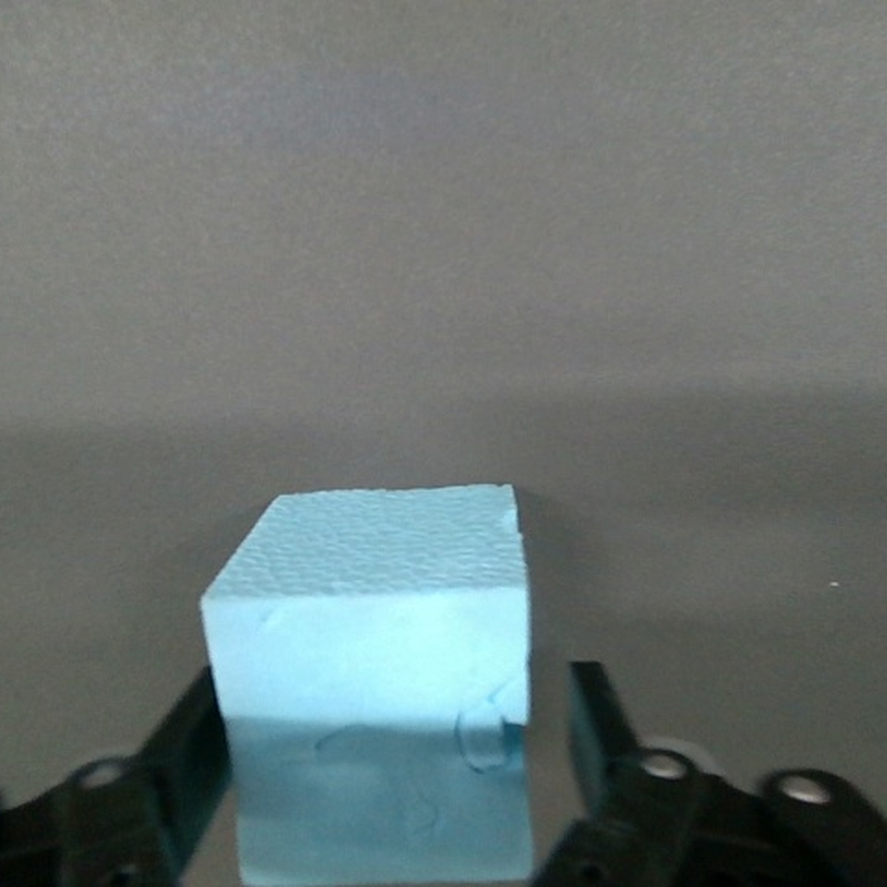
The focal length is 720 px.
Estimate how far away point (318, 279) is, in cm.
16.4
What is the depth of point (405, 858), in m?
0.138
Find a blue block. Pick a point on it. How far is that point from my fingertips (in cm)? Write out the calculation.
Where the fingertips would meet: pixel (406, 722), depth: about 16.4 cm
Blue block: pixel (364, 618), depth: about 12.7 cm
Forward = object depth - fingertip depth = 12.7 - 16.4 = -3.7 cm
Right of the fingertips: about -0.5 cm
Down from the fingertips: about -3.3 cm
Distance = sqrt(forward^2 + right^2 + down^2) = sqrt((-3.7)^2 + (-0.5)^2 + (-3.3)^2) = 5.0 cm
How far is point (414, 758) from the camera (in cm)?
13.4
